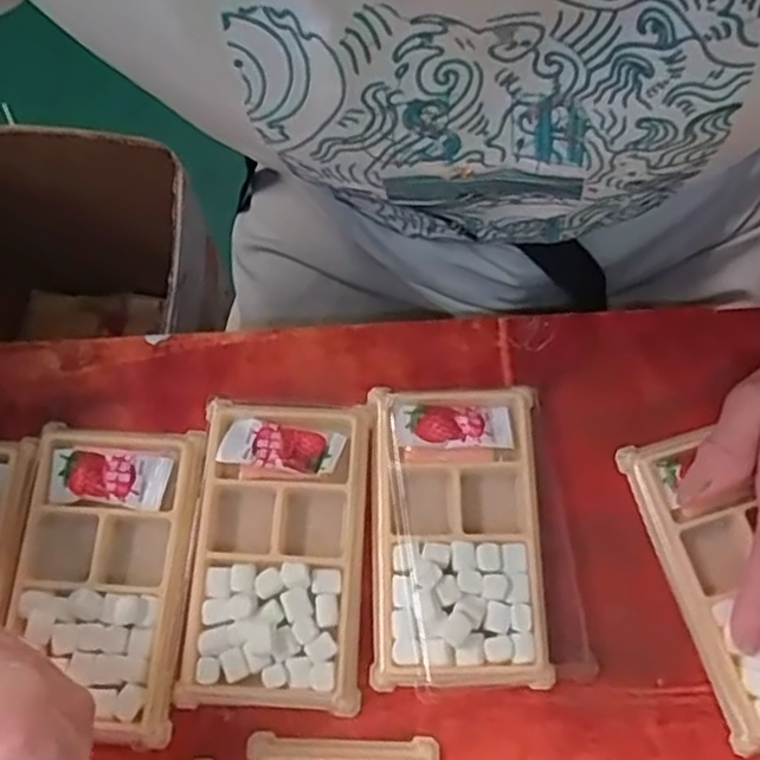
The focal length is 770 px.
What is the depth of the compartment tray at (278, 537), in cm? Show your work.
Endpoints: (284, 406), (266, 706)
True span ≈ 13.8 cm
Span in the image = √((284 - 266)² + (706 - 406)²) = 301 px
Distance from the camera = focal length × true span / span in the image = 770 × 13.8 / 301 = 35.3 cm
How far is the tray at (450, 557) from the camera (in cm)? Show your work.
Endpoints: (460, 390), (464, 686)
True span ≈ 13.8 cm
Span in the image = √((464 - 460)² + (686 - 390)²) = 296 px
Distance from the camera = focal length × true span / span in the image = 770 × 13.8 / 296 = 35.9 cm
